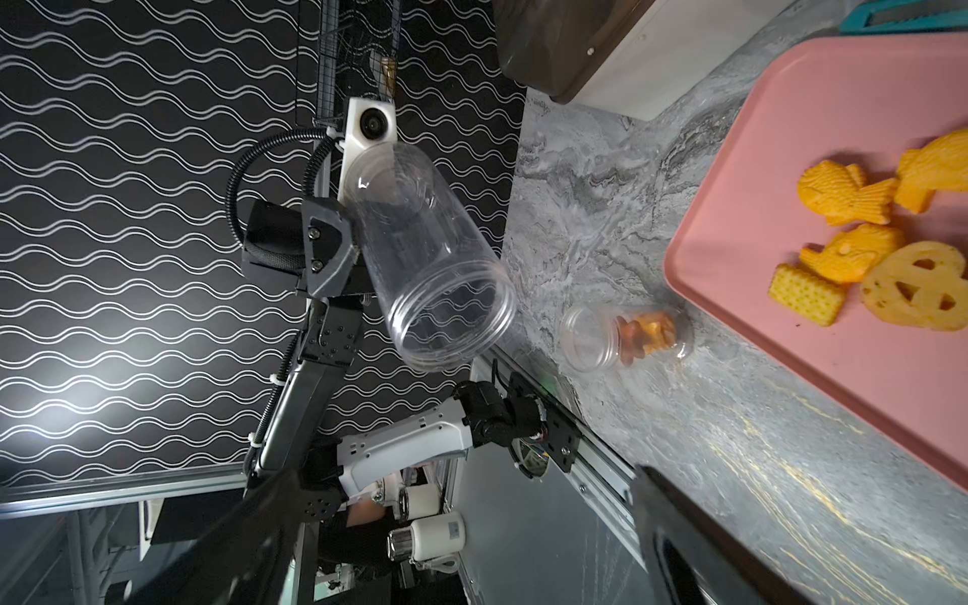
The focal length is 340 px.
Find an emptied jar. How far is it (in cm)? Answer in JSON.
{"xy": [606, 335], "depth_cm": 32.0}
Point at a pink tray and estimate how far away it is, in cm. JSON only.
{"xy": [852, 99], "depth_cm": 25.7}
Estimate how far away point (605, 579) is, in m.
0.445
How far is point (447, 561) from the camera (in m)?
0.854
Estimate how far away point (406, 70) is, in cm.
67.3
